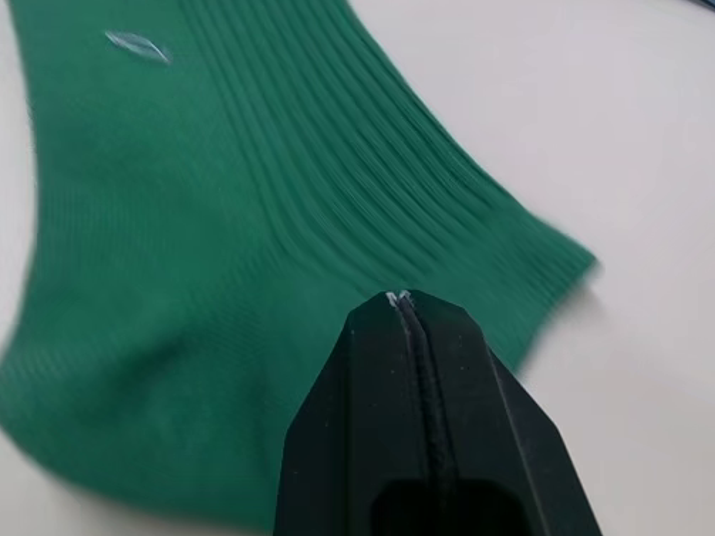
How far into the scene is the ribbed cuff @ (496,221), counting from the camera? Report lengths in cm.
The camera is 12.4 centimetres from the ribbed cuff @ (496,221).
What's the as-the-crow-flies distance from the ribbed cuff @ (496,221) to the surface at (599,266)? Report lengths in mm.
Around 26 millimetres, point to point.
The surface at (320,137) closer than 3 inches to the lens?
No
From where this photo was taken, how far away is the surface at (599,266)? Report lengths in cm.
Around 12.7 centimetres.
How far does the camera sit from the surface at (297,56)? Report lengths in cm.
About 13.7 centimetres from the camera.
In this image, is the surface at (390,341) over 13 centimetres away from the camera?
No
